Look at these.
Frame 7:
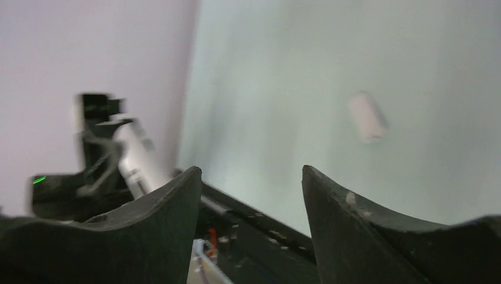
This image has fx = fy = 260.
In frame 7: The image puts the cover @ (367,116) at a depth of 29.1 cm.
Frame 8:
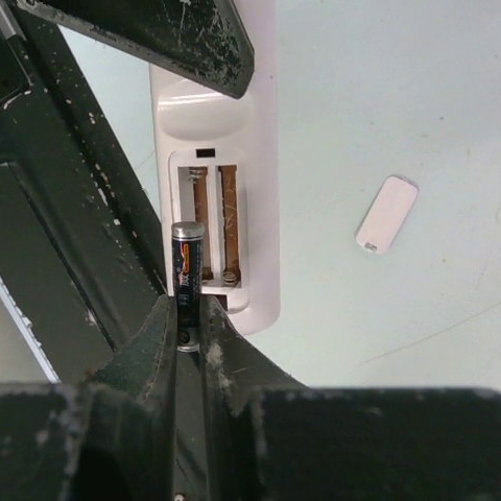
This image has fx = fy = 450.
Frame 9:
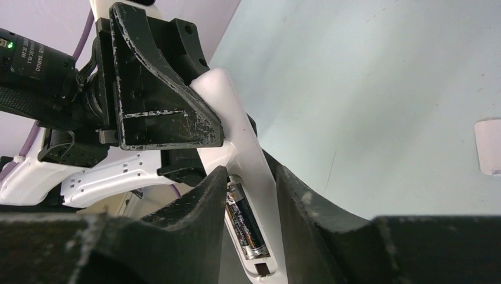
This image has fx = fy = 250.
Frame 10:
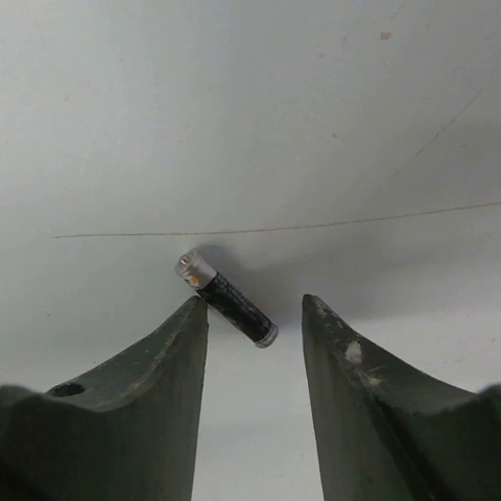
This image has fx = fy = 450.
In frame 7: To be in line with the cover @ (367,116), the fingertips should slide 13.3 cm right.
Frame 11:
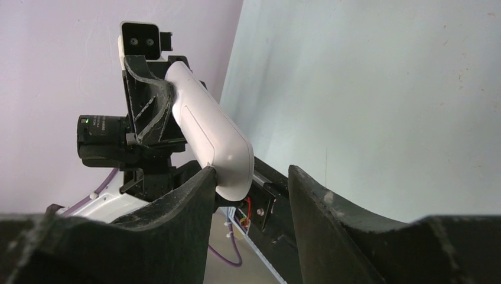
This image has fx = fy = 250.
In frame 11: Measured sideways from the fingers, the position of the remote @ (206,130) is 2.8 cm left.
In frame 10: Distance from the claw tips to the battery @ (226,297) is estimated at 1.0 cm.
